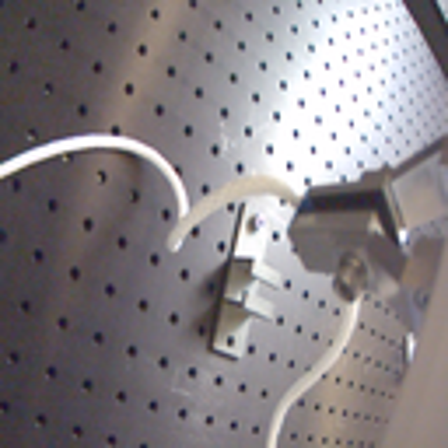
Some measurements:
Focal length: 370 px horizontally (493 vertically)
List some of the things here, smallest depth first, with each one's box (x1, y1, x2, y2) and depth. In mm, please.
- white cable: [0, 133, 189, 217], 218 mm
- silver metal bracket: [214, 203, 284, 360], 255 mm

